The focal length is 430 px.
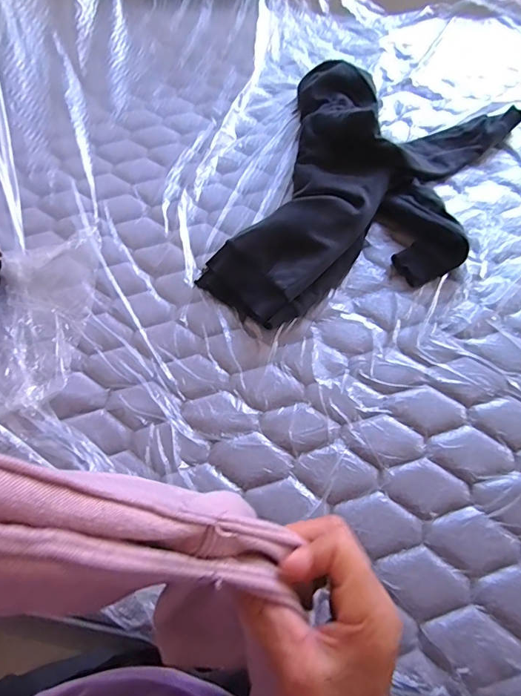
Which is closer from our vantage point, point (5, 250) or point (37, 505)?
point (37, 505)

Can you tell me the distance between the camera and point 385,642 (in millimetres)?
189

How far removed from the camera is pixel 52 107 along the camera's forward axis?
3.929ft

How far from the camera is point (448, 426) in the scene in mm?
747

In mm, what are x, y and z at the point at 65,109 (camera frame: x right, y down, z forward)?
(-540, -662, 1208)

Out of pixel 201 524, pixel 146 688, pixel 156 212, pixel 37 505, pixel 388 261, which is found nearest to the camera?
pixel 37 505

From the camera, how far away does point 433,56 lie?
129.3cm

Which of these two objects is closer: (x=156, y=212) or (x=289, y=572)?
(x=289, y=572)

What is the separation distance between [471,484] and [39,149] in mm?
1281

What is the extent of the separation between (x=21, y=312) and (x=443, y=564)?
0.930 meters

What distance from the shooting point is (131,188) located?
1116 mm

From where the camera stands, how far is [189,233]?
1.018 m

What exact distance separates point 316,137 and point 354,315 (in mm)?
469

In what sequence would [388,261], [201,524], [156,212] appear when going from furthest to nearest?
[156,212], [388,261], [201,524]

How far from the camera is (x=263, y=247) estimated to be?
0.880 metres

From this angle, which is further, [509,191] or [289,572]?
[509,191]

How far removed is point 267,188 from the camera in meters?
1.084

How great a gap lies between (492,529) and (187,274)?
75.3cm

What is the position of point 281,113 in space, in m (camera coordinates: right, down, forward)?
(0.063, -0.670, 1.224)

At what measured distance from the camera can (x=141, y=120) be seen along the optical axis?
1262 millimetres

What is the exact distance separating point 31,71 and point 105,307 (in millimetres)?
791

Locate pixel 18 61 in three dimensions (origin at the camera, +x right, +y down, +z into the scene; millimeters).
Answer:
(-662, -784, 1198)

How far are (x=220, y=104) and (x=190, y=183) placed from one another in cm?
34.9
